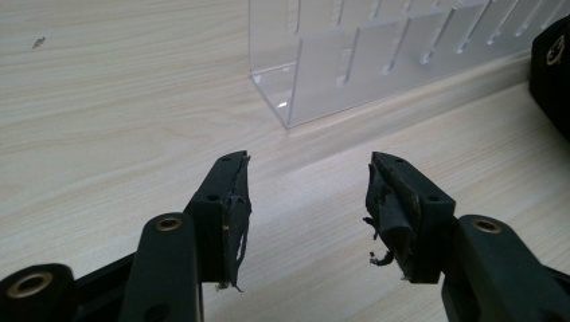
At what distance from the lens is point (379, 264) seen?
15.1 centimetres

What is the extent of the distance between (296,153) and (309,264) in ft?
0.241

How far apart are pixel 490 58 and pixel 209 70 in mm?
252

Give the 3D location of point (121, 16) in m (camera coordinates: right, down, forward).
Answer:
(-0.155, -0.138, 0.275)

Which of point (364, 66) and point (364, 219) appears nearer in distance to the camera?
point (364, 219)

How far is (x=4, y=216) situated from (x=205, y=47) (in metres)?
0.183

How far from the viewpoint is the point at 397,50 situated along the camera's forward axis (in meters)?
0.193

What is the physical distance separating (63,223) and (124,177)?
0.121ft

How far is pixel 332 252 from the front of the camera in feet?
0.514

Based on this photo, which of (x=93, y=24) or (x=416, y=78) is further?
(x=93, y=24)

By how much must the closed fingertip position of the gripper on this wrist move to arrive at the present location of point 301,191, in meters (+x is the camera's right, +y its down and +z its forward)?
(0.001, 0.011, 0.064)

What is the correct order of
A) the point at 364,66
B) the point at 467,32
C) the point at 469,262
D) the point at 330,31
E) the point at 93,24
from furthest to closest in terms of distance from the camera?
the point at 93,24
the point at 467,32
the point at 364,66
the point at 330,31
the point at 469,262

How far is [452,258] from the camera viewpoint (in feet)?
0.237

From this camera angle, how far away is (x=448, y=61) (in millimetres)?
235

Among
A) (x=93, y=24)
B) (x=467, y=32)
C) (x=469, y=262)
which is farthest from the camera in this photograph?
(x=93, y=24)

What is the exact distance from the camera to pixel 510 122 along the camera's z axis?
234 mm

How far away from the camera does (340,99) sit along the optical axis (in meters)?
0.208

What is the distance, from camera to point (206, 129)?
0.200 meters

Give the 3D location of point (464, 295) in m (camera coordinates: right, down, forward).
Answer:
(0.041, 0.031, 0.067)

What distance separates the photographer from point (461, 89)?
0.830ft

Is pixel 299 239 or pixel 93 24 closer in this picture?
pixel 299 239

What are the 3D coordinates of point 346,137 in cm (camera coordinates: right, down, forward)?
(4.3, -1.7, 20.8)

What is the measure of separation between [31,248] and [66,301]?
123mm

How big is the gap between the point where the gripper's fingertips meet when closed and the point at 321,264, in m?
0.061

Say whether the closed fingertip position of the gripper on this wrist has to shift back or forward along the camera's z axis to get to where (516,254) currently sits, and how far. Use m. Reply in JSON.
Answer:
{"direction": "back", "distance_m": 0.053}

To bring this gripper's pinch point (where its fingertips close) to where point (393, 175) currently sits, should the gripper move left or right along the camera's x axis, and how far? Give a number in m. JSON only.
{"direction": "right", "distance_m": 0.024}

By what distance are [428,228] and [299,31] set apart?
192 millimetres
